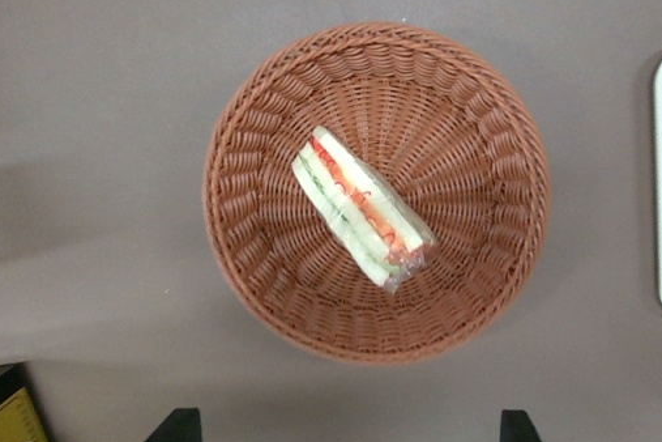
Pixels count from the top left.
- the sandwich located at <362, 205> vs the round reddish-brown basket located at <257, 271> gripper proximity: sandwich
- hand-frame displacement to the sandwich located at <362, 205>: 0.9 cm left, then 5.1 cm up, then 23.1 cm forward
